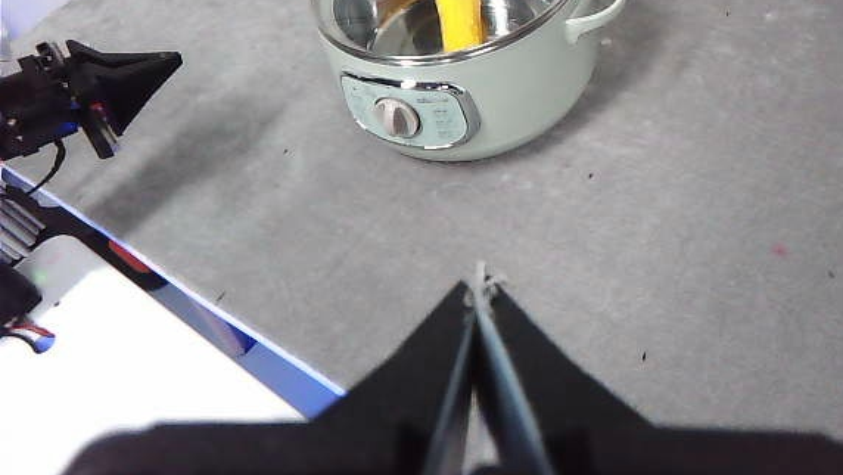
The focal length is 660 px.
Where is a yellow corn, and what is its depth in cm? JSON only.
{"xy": [460, 11], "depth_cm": 59.8}
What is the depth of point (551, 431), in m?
0.076
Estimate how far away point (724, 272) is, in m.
0.490
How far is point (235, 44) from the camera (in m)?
0.766
